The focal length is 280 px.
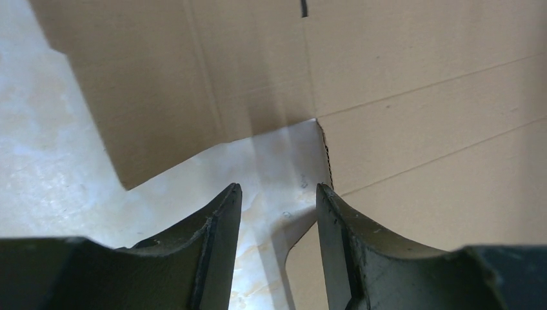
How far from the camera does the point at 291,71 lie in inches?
6.74

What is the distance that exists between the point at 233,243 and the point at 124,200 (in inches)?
2.96

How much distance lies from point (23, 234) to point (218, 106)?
0.392 ft

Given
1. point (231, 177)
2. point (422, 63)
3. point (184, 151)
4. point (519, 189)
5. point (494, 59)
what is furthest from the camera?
point (519, 189)

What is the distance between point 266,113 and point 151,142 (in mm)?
70

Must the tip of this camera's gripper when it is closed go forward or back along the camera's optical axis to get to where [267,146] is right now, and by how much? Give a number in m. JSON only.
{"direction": "forward", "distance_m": 0.027}

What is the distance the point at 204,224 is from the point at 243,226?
0.312ft

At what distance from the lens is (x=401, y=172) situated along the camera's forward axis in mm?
218

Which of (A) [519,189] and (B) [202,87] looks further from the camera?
(A) [519,189]

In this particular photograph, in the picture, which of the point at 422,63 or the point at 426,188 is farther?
the point at 426,188

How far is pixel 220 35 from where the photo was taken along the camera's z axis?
0.503 ft

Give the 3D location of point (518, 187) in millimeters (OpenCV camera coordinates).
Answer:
(239, 32, 274)

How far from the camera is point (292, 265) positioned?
0.20 meters

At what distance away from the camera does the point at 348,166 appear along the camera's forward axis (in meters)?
0.20

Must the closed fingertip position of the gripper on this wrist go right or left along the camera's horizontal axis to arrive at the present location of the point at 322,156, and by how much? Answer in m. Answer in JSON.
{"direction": "right", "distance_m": 0.030}

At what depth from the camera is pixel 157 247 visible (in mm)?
68

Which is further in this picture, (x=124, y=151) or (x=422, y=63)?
(x=422, y=63)

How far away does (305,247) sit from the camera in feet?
0.66

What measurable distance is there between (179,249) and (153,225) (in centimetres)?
11.1

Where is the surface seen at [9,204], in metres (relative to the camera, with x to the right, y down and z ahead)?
(-0.133, 0.024, 0.136)

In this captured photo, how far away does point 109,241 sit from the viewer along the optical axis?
0.16 m

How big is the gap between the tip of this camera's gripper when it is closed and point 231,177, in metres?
0.04

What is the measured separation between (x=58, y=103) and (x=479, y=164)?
12.25 inches

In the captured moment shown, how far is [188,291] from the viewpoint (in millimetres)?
62

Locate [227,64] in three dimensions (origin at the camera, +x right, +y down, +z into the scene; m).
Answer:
(-0.029, -0.051, 0.158)

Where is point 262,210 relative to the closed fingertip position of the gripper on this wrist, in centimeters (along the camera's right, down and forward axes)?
(-1.0, 1.7, 3.5)

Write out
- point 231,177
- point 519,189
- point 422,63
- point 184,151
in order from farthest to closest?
1. point 519,189
2. point 422,63
3. point 231,177
4. point 184,151
